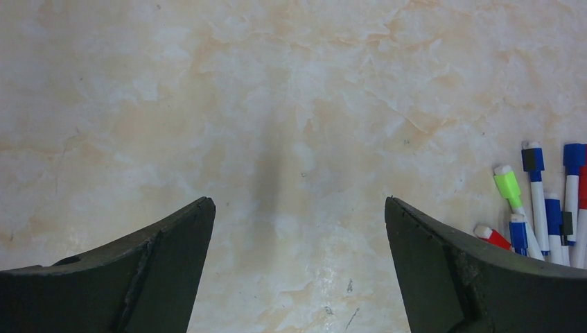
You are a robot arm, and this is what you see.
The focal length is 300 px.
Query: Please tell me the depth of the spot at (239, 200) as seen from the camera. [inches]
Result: 9.0 in.
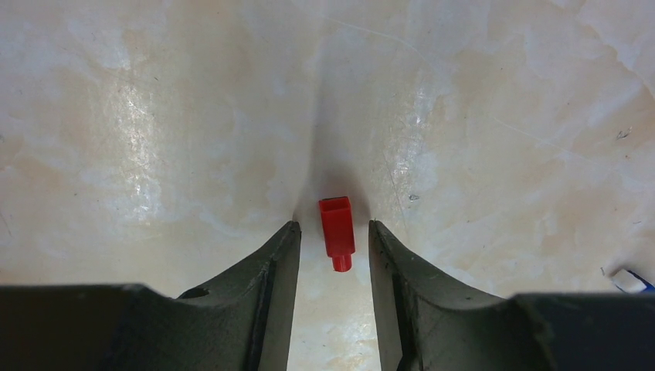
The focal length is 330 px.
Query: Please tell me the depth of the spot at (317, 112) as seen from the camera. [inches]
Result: 5.2 in.
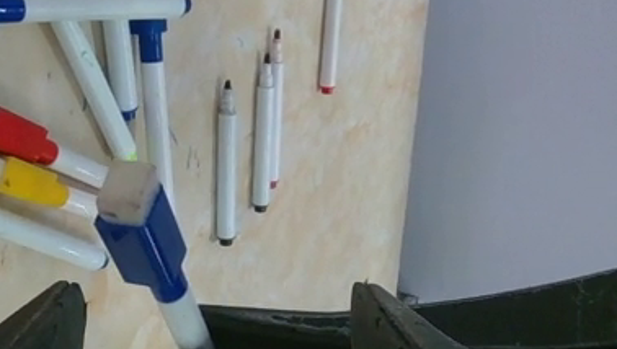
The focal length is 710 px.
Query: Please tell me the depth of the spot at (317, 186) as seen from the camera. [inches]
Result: 18.9 in.
